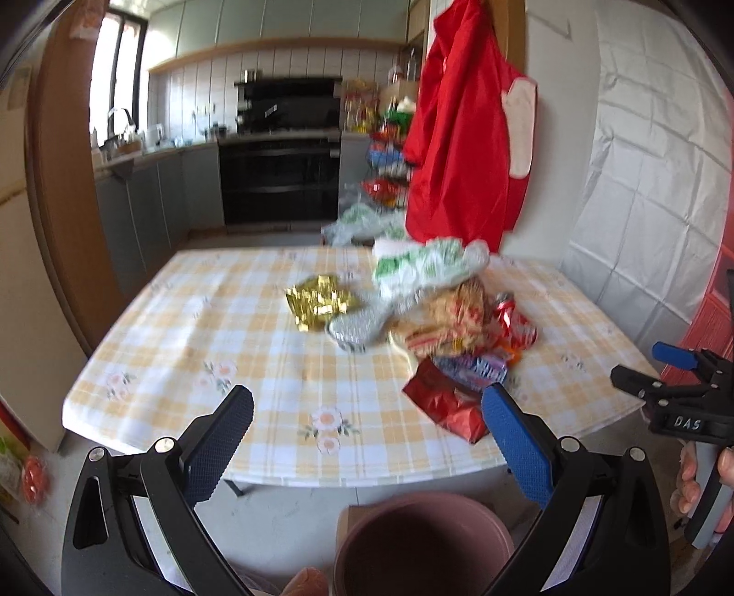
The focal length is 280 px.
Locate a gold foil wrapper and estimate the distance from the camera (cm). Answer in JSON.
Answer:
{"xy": [319, 300], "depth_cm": 50.9}

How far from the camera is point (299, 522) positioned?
1.872 feet

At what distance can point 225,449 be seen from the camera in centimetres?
8.2

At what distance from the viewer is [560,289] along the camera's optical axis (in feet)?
2.227

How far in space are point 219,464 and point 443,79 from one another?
2.795 feet

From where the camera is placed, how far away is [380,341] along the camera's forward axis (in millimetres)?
465

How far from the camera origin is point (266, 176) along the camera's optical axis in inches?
72.48

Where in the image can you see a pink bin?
(422,546)

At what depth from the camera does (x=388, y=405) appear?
36.3 cm

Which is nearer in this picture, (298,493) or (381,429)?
(381,429)

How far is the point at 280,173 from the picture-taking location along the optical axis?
1843 mm

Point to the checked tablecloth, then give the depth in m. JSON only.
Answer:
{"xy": [239, 330], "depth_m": 0.455}

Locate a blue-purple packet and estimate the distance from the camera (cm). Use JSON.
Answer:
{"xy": [473, 367], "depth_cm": 39.6}

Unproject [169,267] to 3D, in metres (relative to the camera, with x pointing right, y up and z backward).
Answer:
(-0.522, 0.101, -0.620)

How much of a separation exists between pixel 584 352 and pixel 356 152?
1.845m

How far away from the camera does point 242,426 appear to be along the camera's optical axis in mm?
97

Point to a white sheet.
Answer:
(652,151)

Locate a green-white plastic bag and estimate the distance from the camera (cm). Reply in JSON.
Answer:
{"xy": [427, 266], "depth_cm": 42.8}

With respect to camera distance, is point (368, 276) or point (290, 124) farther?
point (290, 124)

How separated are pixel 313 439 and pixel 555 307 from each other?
632 millimetres

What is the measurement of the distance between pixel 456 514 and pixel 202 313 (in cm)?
57.5

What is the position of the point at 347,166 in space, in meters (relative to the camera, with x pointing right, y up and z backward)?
(-0.129, 0.985, -1.846)

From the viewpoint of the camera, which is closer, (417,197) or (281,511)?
(281,511)
